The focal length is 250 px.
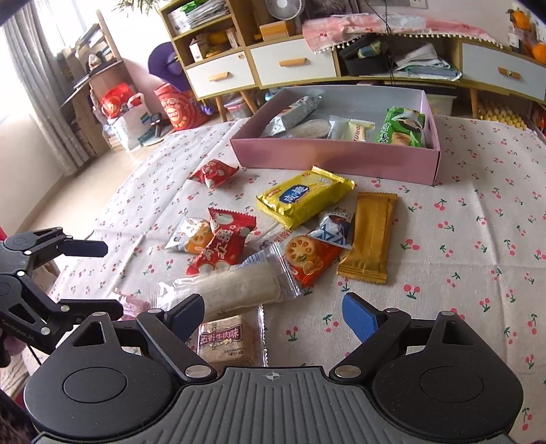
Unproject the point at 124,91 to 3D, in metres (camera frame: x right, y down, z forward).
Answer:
(-1.040, -1.000, 1.342)

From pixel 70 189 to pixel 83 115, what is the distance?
27.08 inches

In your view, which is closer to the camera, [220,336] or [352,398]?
[352,398]

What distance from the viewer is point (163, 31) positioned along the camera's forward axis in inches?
42.61

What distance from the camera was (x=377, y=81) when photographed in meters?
0.873

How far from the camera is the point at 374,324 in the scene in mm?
91

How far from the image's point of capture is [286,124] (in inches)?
12.89

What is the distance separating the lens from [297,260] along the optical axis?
0.207 meters

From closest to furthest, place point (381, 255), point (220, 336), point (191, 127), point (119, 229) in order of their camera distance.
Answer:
point (220, 336) → point (381, 255) → point (119, 229) → point (191, 127)

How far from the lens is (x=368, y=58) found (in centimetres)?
77.4

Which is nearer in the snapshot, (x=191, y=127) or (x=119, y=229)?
(x=119, y=229)

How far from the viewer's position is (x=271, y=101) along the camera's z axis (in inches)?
14.76

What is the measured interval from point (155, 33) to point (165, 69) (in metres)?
0.379

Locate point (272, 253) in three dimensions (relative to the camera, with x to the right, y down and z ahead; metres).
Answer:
(-0.001, 0.015, 0.213)

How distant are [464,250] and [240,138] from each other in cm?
29.2

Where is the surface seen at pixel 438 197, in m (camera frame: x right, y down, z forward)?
(0.171, -0.040, 0.223)

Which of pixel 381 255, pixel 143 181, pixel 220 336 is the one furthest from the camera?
pixel 143 181

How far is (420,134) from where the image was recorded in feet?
0.800

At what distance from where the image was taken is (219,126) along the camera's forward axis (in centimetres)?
47.5

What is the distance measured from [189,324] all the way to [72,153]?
8.566 feet

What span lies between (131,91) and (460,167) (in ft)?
6.378

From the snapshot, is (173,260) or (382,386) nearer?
(382,386)

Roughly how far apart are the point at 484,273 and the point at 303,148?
0.225 meters
